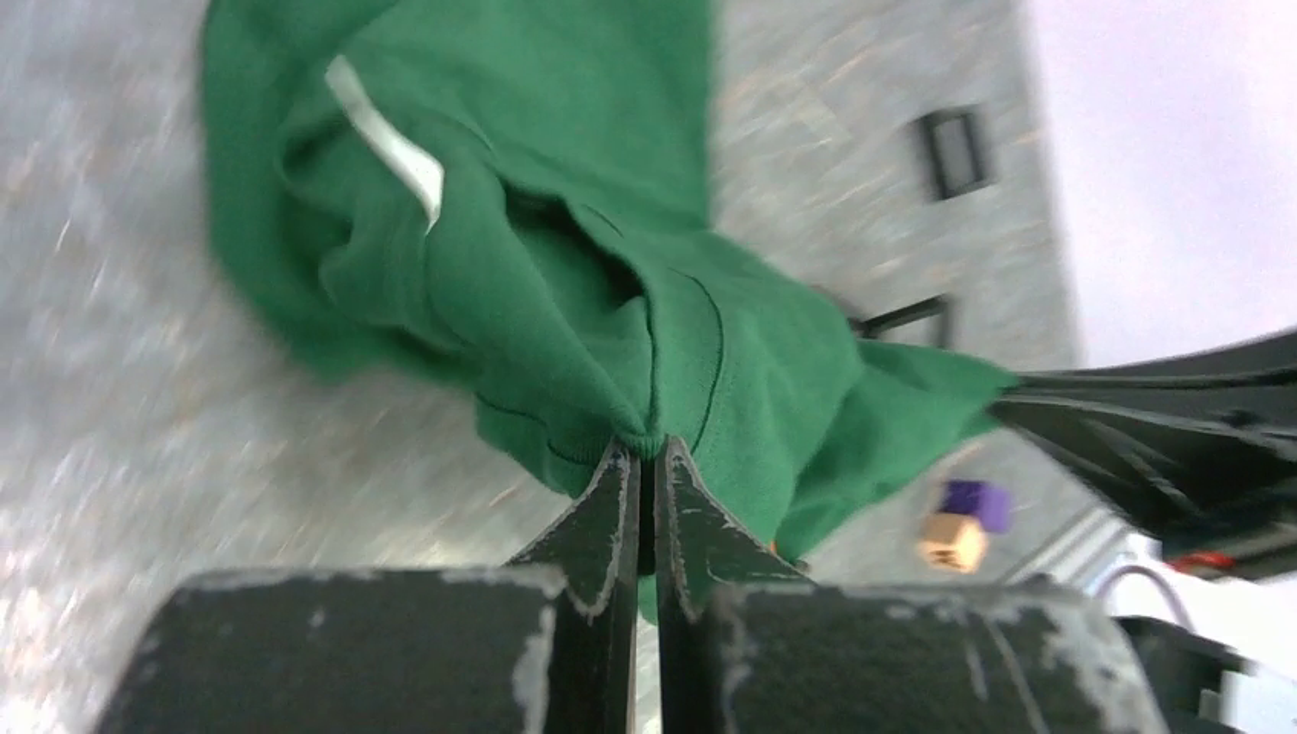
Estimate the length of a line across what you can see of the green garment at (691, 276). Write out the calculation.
True span: about 33.3 cm
Edges: (205, 35), (990, 425)
Span in pixels = sqrt((990 - 205)^2 + (425 - 35)^2) = 877 px
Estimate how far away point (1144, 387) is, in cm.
23.8
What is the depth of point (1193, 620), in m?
0.697
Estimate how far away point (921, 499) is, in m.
0.493
